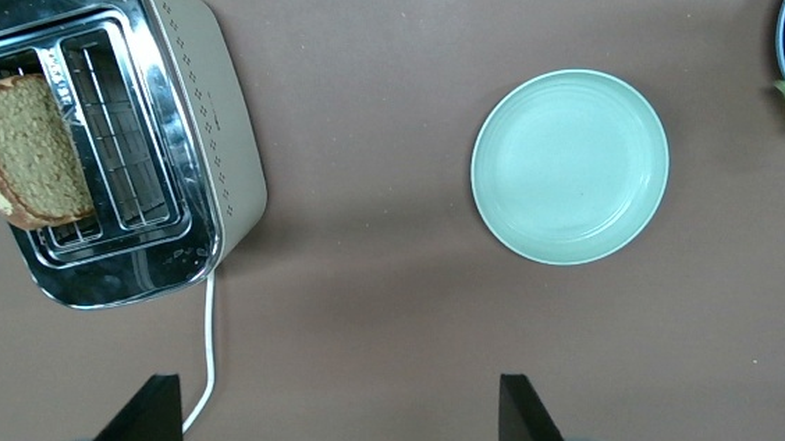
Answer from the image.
Aligning the fingers with the toaster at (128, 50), as seen in the wrist camera, takes a vertical move of 13.3 centimeters up.
To center the slice at (17, 146) on the tool axis, the gripper moves 22.8 centimeters to the left and 6.8 centimeters up.
The lateral offset of the toaster from the gripper fingertips is 15.9 centimeters to the left.
The camera sees the toaster at a depth of 36.7 centimeters.
The slice at (17, 146) lies ahead of the gripper tips, along the gripper axis, by 19.7 centimeters.
